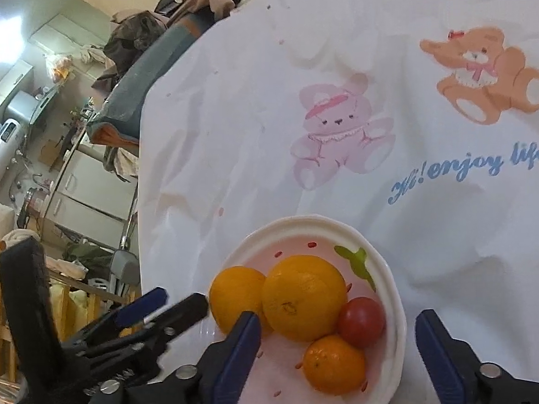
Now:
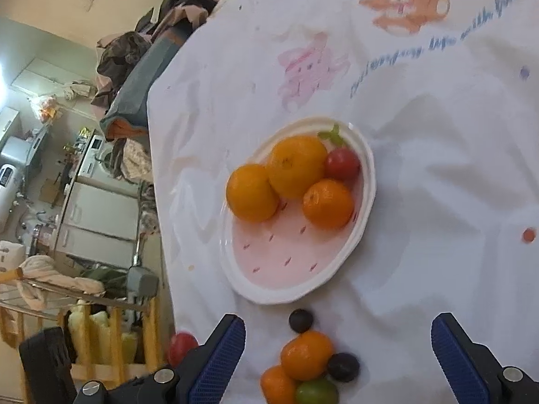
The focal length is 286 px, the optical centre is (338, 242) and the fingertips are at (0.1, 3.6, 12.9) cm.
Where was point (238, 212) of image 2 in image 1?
[221, 325]
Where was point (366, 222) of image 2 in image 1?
out of view
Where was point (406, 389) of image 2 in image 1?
out of view
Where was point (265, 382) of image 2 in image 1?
out of view
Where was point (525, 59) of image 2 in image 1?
out of view
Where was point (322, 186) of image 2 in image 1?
[332, 350]
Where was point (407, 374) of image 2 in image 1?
out of view
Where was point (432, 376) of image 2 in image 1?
out of view
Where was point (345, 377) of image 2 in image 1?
out of view
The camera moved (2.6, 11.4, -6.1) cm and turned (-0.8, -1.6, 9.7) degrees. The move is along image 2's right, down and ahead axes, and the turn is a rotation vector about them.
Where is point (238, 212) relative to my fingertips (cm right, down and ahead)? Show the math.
Same point in image 1: (221, 325)
Lens distortion: too large to triangulate
Depth by eye ≈ 28.3 cm
Right of the camera ≈ -10.4 cm
Down from the camera ≈ -3.1 cm
From the fingertips = (right, down, depth) - fingertips = (-10.4, -3.1, 28.3) - (0.1, 3.6, 12.9) = (-10.5, -6.7, 15.4) cm
Would the fingertips close on that exact spot? no
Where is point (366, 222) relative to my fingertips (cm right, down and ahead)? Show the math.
Same point in image 1: out of view, so can't triangulate
Depth by eye ≈ 21.1 cm
Right of the camera = (x - centre x) * depth / focal length = (366 - 338) * 21.1 / 286 = 2.1 cm
Down from the camera = (y - centre y) * depth / focal length = (222 - 242) * 21.1 / 286 = -1.5 cm
From the fingertips = (right, down, depth) - fingertips = (2.1, -1.5, 21.1) - (0.1, 3.6, 12.9) = (2.0, -5.1, 8.2) cm
Would the fingertips close on that exact spot? no
